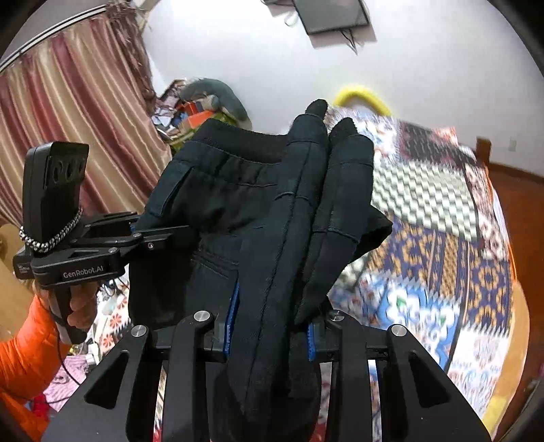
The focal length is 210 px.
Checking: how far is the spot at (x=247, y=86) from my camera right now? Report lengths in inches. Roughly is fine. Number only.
53
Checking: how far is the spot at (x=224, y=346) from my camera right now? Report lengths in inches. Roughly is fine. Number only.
3
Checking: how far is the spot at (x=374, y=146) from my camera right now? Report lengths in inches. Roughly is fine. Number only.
19
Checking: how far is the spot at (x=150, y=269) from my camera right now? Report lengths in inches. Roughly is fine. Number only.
6
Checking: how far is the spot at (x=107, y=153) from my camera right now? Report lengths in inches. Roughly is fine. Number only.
47
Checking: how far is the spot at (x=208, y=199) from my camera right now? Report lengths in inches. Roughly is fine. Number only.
6
